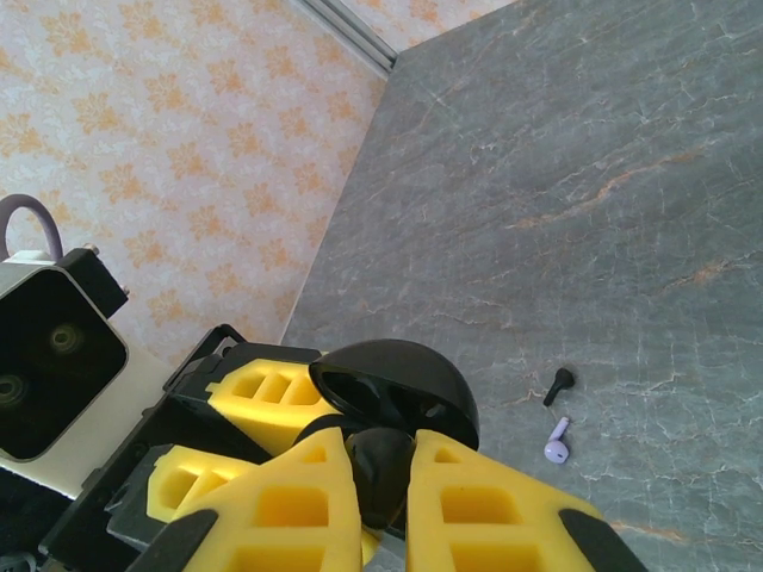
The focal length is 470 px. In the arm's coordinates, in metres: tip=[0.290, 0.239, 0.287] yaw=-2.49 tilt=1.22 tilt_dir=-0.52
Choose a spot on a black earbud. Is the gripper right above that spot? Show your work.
Black earbud: pixel (384, 467)
Spot straight below the gripper: (760, 543)
Gap right in the image ≈ 0.009 m, ignoring height (the point only appears left of the landing spot because of the viewpoint)
Gap up in the image ≈ -0.005 m, ignoring height (the point only appears above the landing spot because of the viewpoint)
Image right, in the arm's axes = (cos(yaw), sin(yaw)) = (cos(-2.49), sin(-2.49)) = (-0.795, -0.606)
Image up, in the arm's axes = (-sin(yaw), cos(yaw)) = (0.606, -0.795)
Move = gap right · image right + gap up · image up = 0.009 · (-0.795, -0.606) + (-0.005) · (0.606, -0.795) = (-0.010, -0.001) m
Goal = tip + move = (0.290, 0.239) + (-0.010, -0.001) = (0.280, 0.238) m
Distance to move = √((-0.010)² + (-0.001)²) = 0.010 m
Lined up (within 0.02 m)? 0.010 < 0.02, so yes
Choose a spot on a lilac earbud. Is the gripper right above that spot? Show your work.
Lilac earbud: pixel (557, 441)
Spot straight below the gripper: (760, 543)
Gap right in the image ≈ -0.096 m
Gap up in the image ≈ 0.070 m
Image right, in the arm's axes = (cos(yaw), sin(yaw)) = (cos(-2.49), sin(-2.49)) = (-0.795, -0.606)
Image up, in the arm's axes = (-sin(yaw), cos(yaw)) = (0.606, -0.795)
Move = gap right · image right + gap up · image up = -0.096 · (-0.795, -0.606) + 0.070 · (0.606, -0.795) = (0.119, 0.003) m
Goal = tip + move = (0.290, 0.239) + (0.119, 0.003) = (0.409, 0.242) m
Distance to move = √(0.119² + 0.003²) = 0.119 m
Lined up (within 0.02 m)? 0.119 ≥ 0.02, so no
